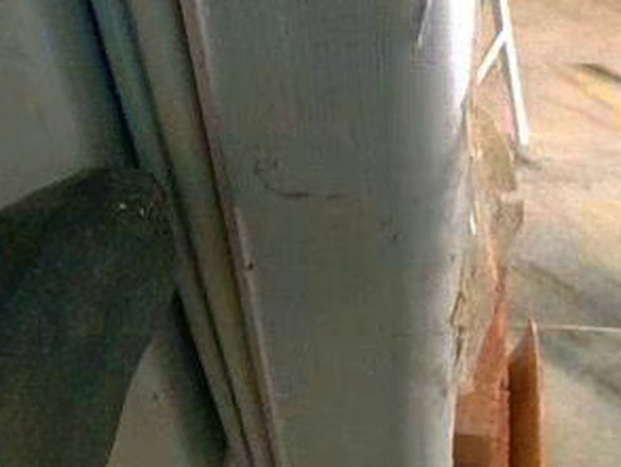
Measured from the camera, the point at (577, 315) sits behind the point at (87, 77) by 931mm.
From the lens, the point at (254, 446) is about 150mm away.
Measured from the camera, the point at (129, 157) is 111mm away.
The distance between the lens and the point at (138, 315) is 100mm.
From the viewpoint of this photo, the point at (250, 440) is 148mm away.
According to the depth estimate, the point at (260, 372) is 131mm from the camera.
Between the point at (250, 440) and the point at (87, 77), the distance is 74mm.
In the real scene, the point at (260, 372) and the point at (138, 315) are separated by 36mm, point to point.
